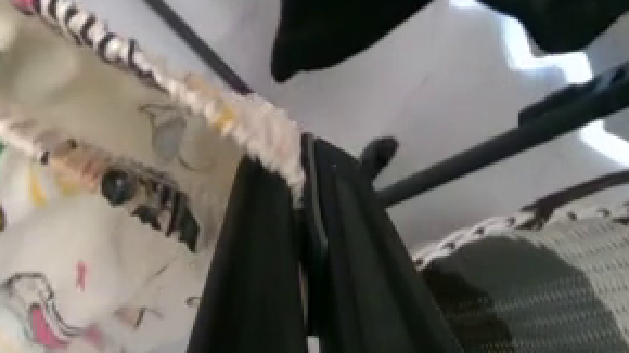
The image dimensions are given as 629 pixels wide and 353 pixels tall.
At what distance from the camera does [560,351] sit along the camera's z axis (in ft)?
3.086

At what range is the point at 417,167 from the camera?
1.164 metres

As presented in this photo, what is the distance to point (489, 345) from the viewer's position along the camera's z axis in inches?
39.94

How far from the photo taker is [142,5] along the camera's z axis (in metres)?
1.021

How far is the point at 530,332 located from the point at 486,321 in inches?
2.42

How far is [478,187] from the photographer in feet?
4.000

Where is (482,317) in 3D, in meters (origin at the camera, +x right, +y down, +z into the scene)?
(0.229, 0.196, 0.998)

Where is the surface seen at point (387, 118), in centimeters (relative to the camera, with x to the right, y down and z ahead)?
(11.4, -9.5, 116.6)

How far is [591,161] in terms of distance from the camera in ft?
4.311

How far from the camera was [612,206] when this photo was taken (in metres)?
0.689

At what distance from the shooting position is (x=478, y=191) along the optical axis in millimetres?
1216

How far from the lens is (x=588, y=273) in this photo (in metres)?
0.850

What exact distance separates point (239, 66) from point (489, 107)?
0.458 m

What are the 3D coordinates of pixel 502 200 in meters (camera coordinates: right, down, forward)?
(0.314, 0.041, 1.230)
